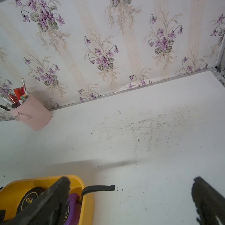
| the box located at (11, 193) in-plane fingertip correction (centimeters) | left 30.6, down 23.5 |
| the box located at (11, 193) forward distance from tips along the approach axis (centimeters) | 14.0 |
